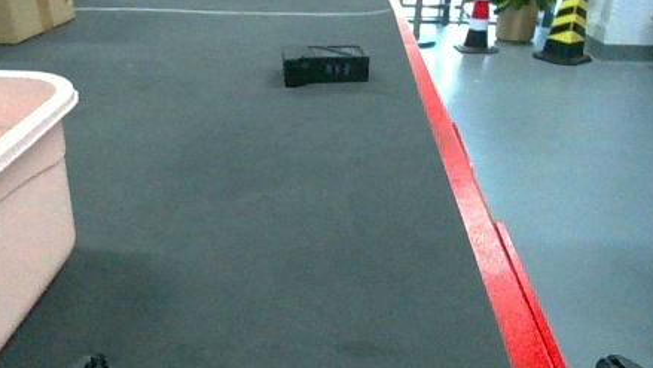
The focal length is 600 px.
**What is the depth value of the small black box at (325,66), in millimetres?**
942 mm.

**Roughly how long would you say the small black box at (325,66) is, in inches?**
5.5 in.

